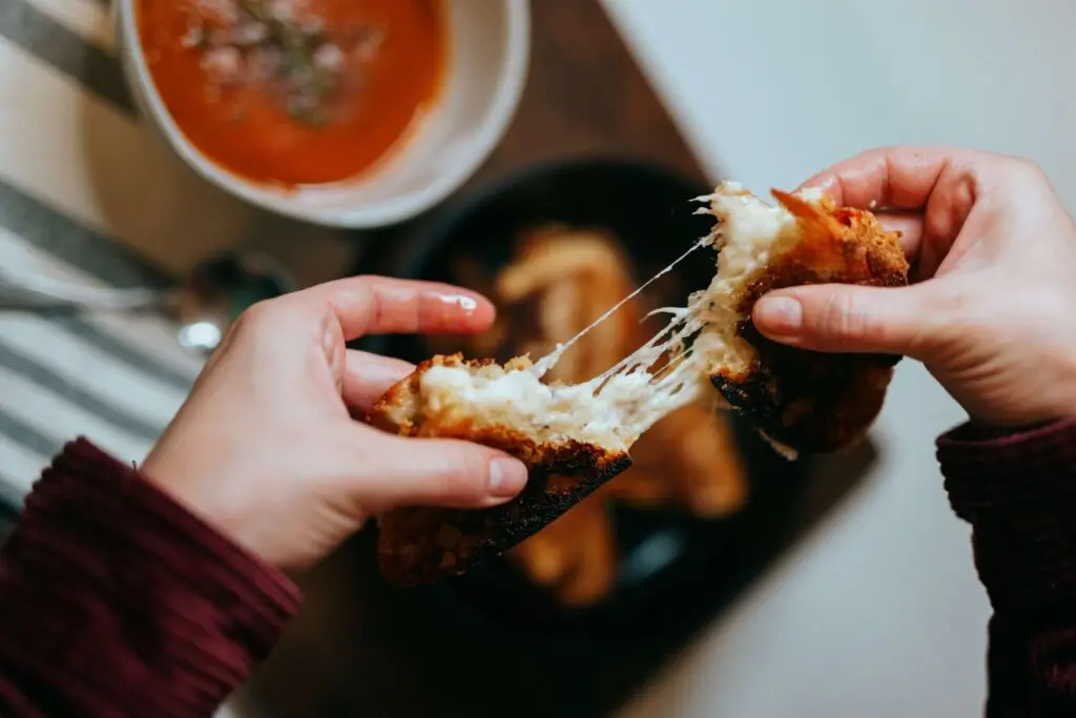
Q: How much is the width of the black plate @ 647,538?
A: approx. 22.0 cm
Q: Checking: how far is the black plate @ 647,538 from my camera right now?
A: approx. 67.0 cm
